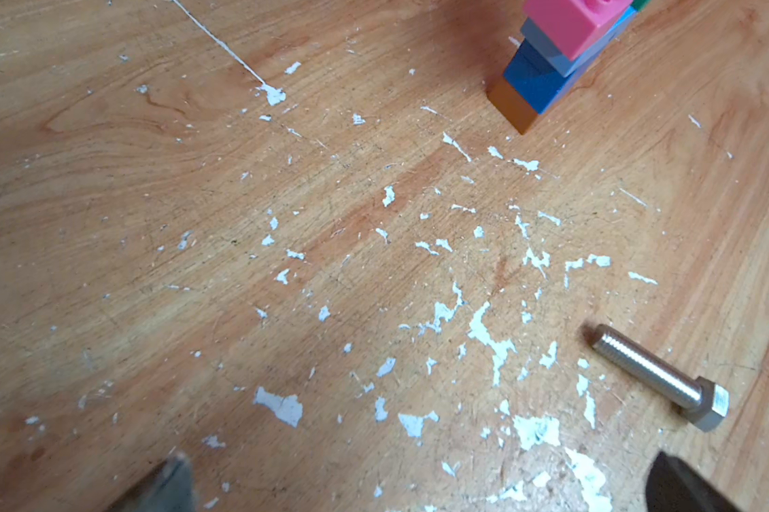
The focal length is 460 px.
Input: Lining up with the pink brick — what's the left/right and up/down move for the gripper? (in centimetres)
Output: Translate 7.1 cm right and 7.7 cm up.
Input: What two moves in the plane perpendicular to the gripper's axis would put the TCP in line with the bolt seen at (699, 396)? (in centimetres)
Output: It's 13.6 cm right and 8.2 cm down in the gripper's frame.
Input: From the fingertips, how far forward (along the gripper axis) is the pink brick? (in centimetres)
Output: Close to 15.6 cm.
